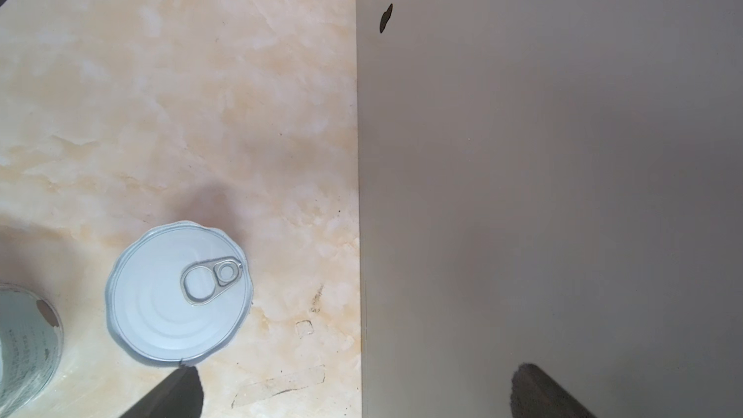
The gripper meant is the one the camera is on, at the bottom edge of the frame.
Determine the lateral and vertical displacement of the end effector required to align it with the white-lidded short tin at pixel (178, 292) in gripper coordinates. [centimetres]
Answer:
Move 9.5 cm to the left and 3.8 cm down.
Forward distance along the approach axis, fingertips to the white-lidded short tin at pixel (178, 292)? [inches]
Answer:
Approx. 3.2 in.
